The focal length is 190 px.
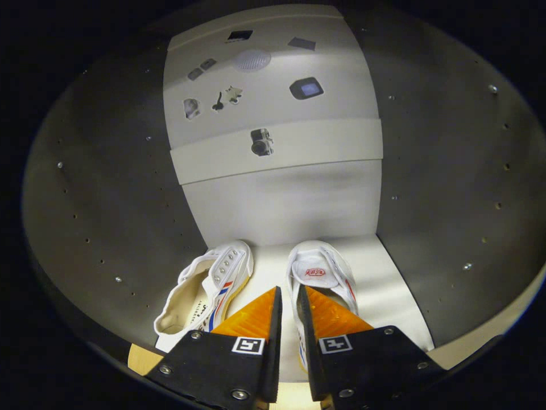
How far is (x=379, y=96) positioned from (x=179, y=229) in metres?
0.39

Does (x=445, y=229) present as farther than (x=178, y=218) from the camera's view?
No

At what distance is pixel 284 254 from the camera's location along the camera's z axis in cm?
31.7

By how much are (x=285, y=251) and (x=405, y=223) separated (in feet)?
0.68

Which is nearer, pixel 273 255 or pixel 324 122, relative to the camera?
pixel 324 122

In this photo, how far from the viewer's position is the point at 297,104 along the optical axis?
231mm

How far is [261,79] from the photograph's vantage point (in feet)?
0.72

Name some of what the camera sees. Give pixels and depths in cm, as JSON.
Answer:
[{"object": "shoe cabinet", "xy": [431, 188], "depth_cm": 13.1}, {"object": "lighter back panel", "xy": [284, 199], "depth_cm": 29.6}]

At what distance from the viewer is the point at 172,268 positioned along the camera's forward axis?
9.62 inches

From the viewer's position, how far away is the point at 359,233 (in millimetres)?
309

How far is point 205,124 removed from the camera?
10.10 inches

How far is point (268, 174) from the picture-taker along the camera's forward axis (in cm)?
28.0

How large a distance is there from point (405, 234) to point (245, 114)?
29.5cm

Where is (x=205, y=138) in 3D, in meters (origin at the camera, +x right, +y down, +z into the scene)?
(-0.109, -0.121, 0.266)

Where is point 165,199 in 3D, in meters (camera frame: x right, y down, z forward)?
(-0.171, -0.011, 0.261)

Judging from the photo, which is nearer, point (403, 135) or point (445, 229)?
point (445, 229)

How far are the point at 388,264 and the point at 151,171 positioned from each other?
1.294 feet

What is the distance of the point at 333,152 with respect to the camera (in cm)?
25.3
